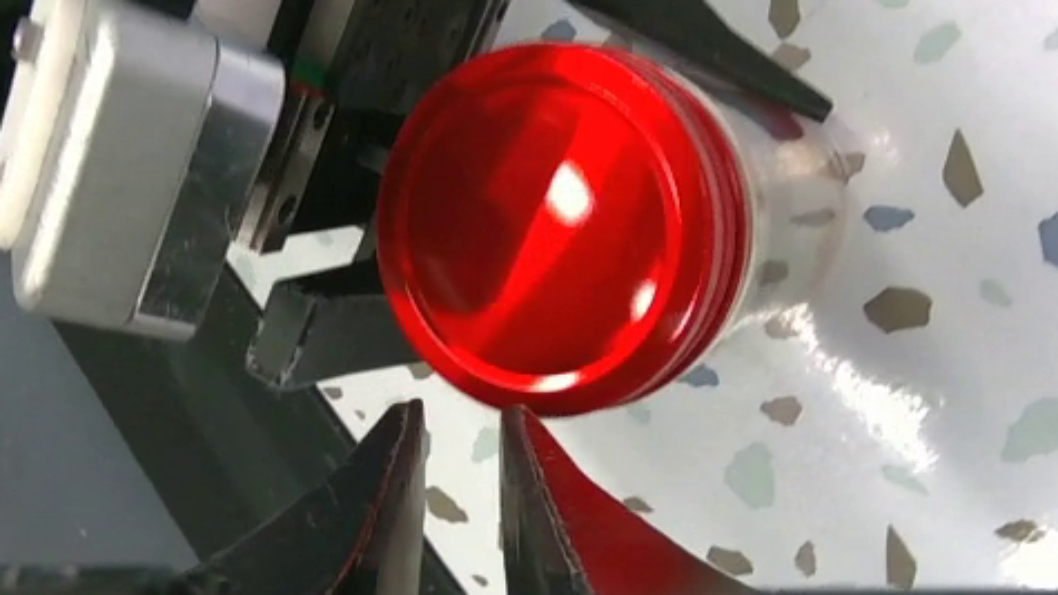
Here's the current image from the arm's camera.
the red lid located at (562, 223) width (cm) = 6.3
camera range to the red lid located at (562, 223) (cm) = 14.4
